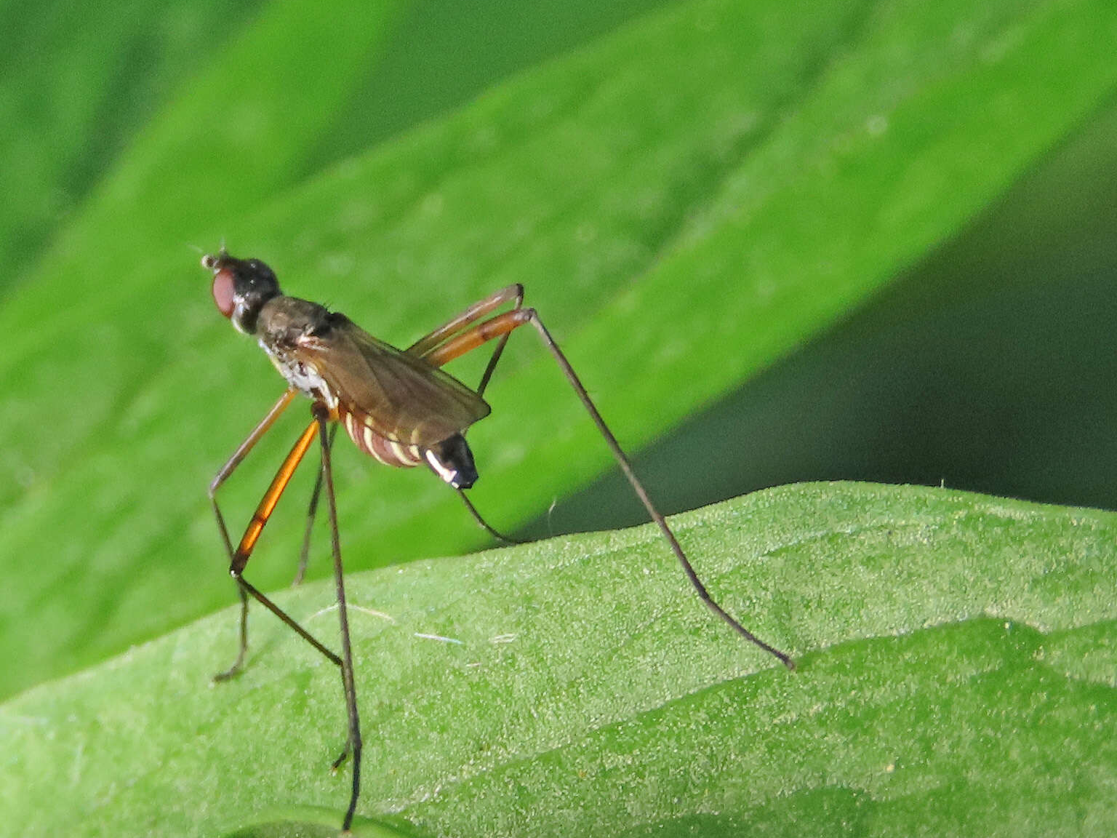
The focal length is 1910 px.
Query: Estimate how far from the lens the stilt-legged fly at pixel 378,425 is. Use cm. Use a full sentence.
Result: The camera sees the stilt-legged fly at pixel 378,425 at a depth of 3.9 centimetres.
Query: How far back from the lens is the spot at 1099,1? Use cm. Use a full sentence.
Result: The distance between the lens and the spot at 1099,1 is 3.8 centimetres.
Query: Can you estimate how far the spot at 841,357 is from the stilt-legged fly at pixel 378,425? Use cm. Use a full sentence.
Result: Measured in 3D, the distance from the stilt-legged fly at pixel 378,425 to the spot at 841,357 is 1.1 centimetres.
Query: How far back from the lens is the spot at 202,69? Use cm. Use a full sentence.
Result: Along the camera's viewing axis, the spot at 202,69 is 4.3 centimetres out.
